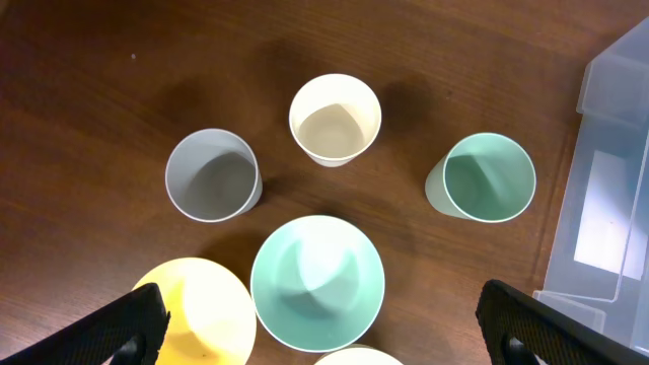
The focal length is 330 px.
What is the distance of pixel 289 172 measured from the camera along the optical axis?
358 millimetres

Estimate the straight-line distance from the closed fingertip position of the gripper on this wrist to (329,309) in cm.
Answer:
25.7

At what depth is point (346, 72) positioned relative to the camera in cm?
37.6

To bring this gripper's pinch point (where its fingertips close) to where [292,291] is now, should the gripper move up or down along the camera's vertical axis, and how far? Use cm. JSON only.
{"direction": "down", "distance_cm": 7.6}

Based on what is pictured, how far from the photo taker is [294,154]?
0.361 metres

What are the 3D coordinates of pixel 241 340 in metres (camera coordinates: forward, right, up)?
(0.325, -0.083, -0.155)

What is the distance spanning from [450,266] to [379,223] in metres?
0.086

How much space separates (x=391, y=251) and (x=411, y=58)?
8.69 inches

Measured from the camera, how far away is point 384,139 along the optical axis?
0.364 meters

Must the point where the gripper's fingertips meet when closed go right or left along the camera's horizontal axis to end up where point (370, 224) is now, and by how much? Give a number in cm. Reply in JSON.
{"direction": "right", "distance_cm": 4.9}

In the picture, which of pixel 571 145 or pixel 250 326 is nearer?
pixel 250 326

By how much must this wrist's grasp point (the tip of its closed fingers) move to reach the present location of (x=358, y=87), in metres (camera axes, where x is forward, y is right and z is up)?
(0.194, 0.030, 0.118)

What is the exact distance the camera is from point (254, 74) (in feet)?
1.231

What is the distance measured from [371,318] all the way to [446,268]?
0.106 m

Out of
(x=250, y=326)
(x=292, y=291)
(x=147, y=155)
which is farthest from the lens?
(x=147, y=155)

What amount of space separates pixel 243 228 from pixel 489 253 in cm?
26.0

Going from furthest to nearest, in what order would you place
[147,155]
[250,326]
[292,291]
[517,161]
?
[147,155], [292,291], [250,326], [517,161]

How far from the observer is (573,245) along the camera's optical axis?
34.5cm

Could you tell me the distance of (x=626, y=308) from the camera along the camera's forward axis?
0.335m

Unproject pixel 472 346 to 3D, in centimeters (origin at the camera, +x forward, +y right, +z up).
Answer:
(33.2, 14.9, -16.5)

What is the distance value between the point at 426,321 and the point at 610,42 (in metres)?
0.389

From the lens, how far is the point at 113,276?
34.1 cm

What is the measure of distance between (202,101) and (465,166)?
0.297 m

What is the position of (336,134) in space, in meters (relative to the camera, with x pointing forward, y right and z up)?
(0.360, 0.012, 0.054)

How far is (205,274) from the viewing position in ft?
1.087

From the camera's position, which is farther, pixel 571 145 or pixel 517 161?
pixel 571 145

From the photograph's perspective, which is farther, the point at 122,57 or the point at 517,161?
the point at 122,57
